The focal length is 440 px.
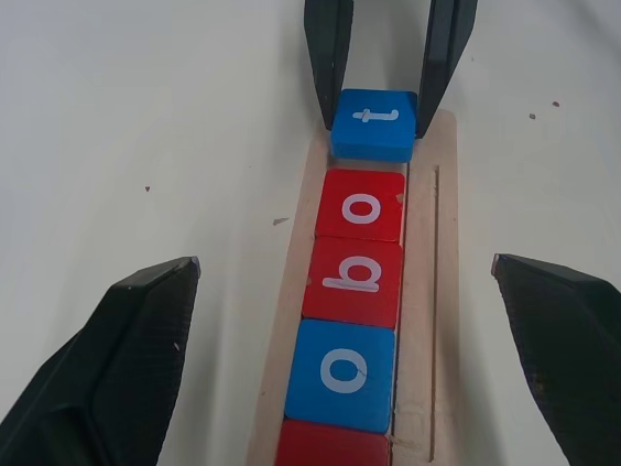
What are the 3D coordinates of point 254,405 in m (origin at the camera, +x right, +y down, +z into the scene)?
(-0.018, 0.057, 0.142)

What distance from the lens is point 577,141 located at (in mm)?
176

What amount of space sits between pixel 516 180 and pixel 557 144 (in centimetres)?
2.6

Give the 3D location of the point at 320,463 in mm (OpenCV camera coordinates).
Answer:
(3, 57, 106)

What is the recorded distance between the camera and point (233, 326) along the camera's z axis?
15.6cm

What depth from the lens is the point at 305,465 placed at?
10.6cm

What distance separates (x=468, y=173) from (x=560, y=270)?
9.7 cm

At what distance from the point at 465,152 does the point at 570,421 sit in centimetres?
12.6

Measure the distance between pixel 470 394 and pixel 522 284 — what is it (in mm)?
56

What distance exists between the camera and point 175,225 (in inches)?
7.12

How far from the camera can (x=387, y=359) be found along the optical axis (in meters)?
0.116

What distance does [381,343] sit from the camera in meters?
0.118

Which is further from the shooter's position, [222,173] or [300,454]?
[222,173]

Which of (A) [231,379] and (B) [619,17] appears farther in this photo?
(B) [619,17]

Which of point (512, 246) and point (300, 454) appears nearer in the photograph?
point (300, 454)

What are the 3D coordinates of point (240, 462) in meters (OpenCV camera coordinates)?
(-0.022, 0.071, 0.134)

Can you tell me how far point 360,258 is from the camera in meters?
0.134

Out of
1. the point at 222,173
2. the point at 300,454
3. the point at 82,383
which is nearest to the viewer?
the point at 82,383

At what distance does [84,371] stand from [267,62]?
194 mm

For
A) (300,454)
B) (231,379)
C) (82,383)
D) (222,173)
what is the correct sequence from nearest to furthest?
(82,383)
(300,454)
(231,379)
(222,173)

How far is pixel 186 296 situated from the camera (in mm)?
96

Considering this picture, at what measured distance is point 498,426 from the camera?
127mm

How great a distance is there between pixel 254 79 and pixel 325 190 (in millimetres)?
96
